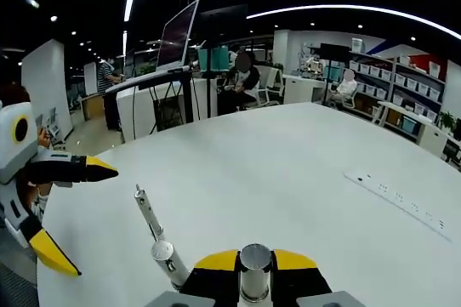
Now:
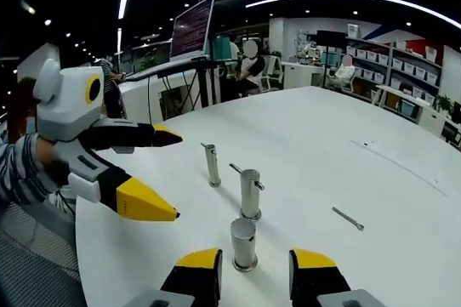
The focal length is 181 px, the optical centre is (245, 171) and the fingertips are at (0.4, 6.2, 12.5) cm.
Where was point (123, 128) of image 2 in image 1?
[58, 163]
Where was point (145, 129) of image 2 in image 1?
[78, 164]
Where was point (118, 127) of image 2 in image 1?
[53, 162]
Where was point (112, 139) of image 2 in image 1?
[47, 176]
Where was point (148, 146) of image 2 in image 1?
[83, 181]
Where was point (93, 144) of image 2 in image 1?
[32, 180]
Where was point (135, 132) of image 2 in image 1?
[69, 167]
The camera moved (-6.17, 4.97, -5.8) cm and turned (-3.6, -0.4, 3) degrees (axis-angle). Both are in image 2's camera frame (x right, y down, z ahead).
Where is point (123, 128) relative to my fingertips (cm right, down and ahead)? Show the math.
In image 1: (58, 163)
Lens distortion: too large to triangulate
Depth by eye: about 17.9 cm
Right of the camera: about -14.9 cm
Down from the camera: about -5.2 cm
From the fingertips = (right, down, depth) - fingertips = (-14.9, -5.2, 17.9) - (0.4, 6.2, 12.5) = (-15.3, -11.4, 5.4) cm
Between the fingers? no
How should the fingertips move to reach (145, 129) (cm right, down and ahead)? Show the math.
In image 1: (78, 164)
Lens distortion: too large to triangulate
Depth by eye: about 19.9 cm
Right of the camera: about -12.8 cm
Down from the camera: about -5.3 cm
From the fingertips = (right, down, depth) - fingertips = (-12.8, -5.3, 19.9) - (0.4, 6.2, 12.5) = (-13.2, -11.5, 7.4) cm
Between the fingers? no
